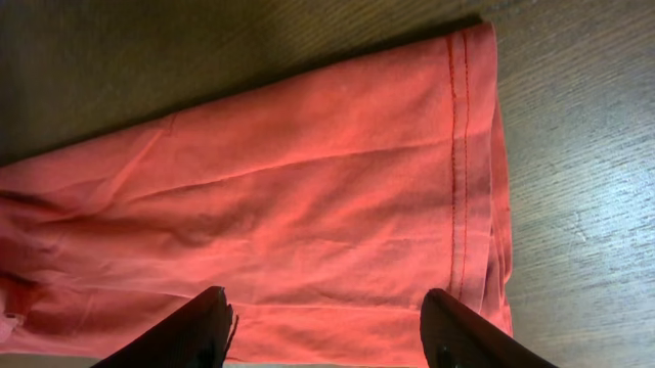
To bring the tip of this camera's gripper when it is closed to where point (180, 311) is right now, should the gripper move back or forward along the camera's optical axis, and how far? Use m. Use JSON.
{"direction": "back", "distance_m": 0.019}

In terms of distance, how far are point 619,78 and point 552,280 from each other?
114 millimetres

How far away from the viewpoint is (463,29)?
0.155 m

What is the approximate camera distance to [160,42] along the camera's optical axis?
0.198 metres

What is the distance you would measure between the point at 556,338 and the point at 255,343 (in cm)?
21.6

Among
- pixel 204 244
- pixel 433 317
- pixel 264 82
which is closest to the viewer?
pixel 433 317

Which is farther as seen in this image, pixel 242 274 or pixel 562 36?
pixel 242 274

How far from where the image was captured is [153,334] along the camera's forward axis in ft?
0.211

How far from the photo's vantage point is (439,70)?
154 mm

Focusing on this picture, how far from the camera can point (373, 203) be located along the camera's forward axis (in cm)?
19.6

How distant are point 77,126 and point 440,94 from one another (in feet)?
0.813

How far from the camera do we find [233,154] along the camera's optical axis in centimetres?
20.6

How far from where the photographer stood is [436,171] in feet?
0.586

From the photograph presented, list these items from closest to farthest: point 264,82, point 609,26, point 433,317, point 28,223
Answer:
1. point 433,317
2. point 609,26
3. point 264,82
4. point 28,223

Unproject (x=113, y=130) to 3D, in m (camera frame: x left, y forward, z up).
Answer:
(0.149, 0.231, 0.037)

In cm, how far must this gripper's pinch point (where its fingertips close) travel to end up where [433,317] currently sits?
3.0

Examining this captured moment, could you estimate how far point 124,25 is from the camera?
0.199 meters

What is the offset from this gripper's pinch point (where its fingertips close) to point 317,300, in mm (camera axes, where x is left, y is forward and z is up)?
(5, 140, -48)

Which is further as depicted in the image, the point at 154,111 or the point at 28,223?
the point at 28,223

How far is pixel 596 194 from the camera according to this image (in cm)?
17.0

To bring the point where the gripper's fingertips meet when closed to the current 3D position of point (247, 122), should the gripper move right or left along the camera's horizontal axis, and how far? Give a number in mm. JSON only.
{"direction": "left", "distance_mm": 45}

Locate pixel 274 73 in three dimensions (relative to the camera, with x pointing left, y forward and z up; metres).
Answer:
(0.028, 0.187, 0.062)

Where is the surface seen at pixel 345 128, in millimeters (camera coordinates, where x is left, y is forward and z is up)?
(-11, 180, 30)

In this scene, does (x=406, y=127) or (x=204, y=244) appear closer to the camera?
(x=406, y=127)

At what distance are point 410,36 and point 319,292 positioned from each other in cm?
17.0

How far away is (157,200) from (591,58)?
26.7 centimetres

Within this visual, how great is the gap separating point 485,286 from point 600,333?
78 mm
